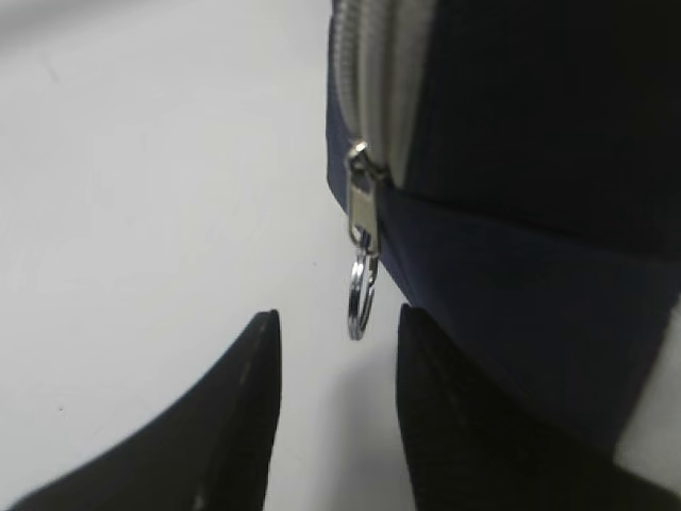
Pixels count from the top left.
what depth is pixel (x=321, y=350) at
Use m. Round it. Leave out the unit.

0.19

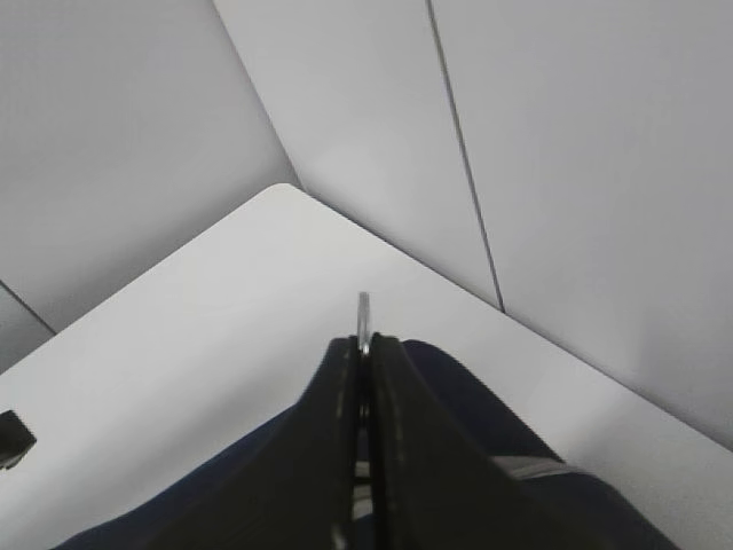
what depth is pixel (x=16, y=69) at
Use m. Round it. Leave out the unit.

0.59

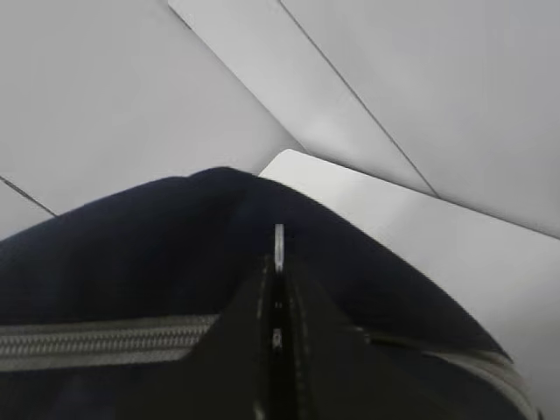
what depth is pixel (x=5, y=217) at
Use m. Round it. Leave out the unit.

0.67

